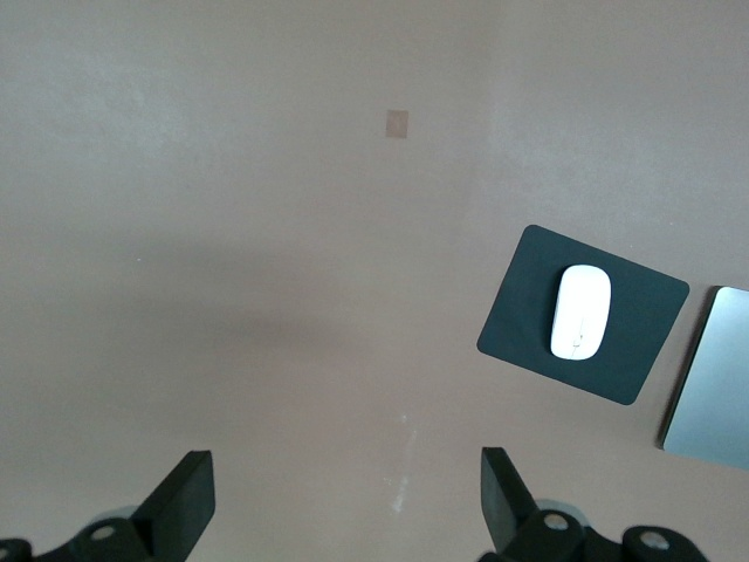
To grasp the mouse, what opening width is needed? No need to be exact. Answer in a sentence.
Edge to edge, the mouse spans 0.06 metres.
Looking at this picture, how long is the mouse? No need to be exact. Answer in a sentence.
The span of the mouse along its longest direction is 0.11 metres.
